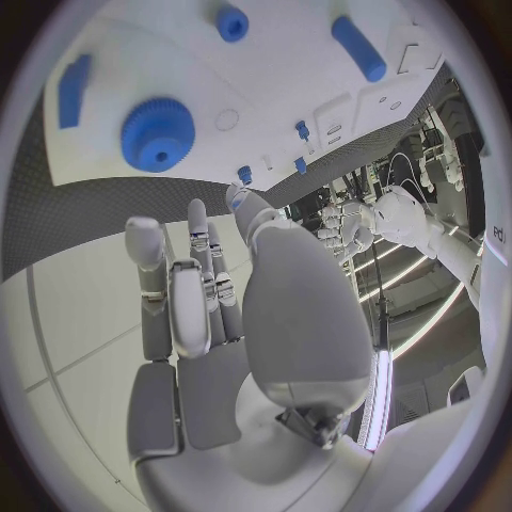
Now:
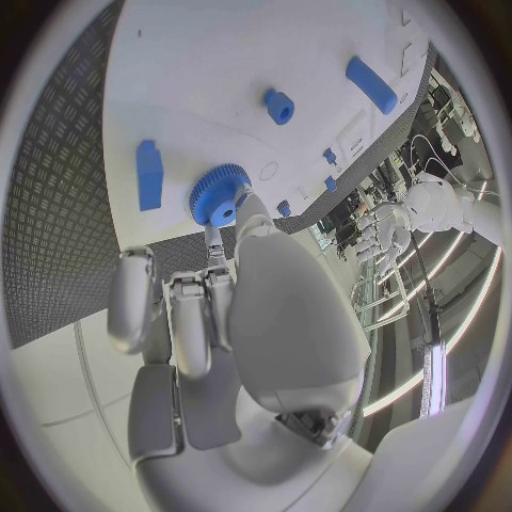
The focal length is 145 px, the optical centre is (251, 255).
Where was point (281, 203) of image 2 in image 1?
[242, 168]
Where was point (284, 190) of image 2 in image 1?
[246, 152]
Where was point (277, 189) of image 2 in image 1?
[238, 148]
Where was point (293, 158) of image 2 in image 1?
[258, 114]
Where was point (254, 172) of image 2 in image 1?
[208, 115]
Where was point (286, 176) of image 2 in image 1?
[248, 135]
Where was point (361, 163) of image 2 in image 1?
[336, 158]
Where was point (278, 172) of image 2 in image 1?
[239, 126]
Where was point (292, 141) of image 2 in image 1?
[258, 91]
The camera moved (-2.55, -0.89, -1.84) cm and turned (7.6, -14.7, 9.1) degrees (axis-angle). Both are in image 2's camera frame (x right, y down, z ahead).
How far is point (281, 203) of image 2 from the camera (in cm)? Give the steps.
Match in image 1: (242, 168)
Lens distortion: too large to triangulate
Depth ~ 22.3 cm
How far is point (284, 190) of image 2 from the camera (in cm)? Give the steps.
Match in image 1: (246, 152)
Lens distortion: too large to triangulate
Depth ~ 19.9 cm
